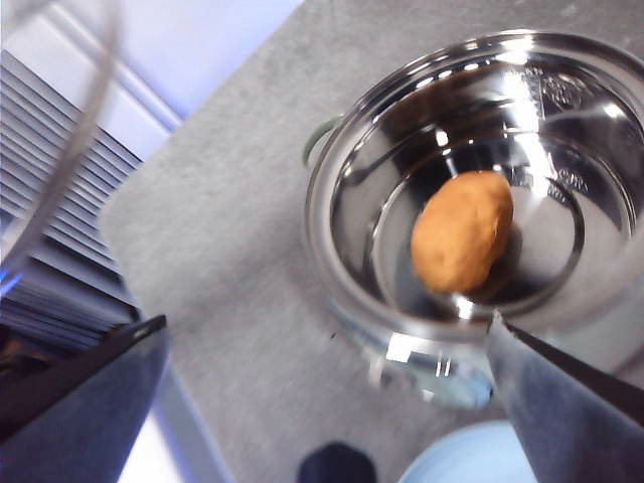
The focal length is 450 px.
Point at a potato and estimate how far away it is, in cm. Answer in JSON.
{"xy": [461, 230], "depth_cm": 31.0}
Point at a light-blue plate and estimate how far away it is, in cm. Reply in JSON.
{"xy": [479, 453], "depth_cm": 32.0}
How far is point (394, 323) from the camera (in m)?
0.268
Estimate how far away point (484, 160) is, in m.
0.386
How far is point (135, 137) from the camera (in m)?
1.384
